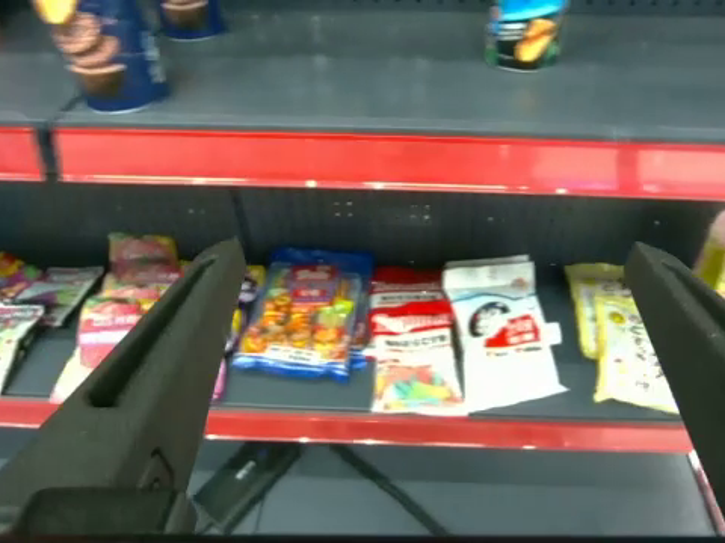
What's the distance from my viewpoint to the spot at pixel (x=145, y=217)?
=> That's 33.5 inches.
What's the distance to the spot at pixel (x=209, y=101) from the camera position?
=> Somewhere near 16.3 inches.
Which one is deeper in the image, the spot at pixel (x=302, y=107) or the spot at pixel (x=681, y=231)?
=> I'd go with the spot at pixel (x=681, y=231).
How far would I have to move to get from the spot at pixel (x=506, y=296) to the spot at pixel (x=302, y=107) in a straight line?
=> Roughly 17.8 inches.
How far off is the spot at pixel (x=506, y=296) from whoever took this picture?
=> The camera is 28.6 inches from the spot at pixel (x=506, y=296).
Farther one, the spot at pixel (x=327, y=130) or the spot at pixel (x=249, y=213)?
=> I'd go with the spot at pixel (x=249, y=213).
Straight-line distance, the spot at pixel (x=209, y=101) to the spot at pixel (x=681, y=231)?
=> Around 28.8 inches, point to point.
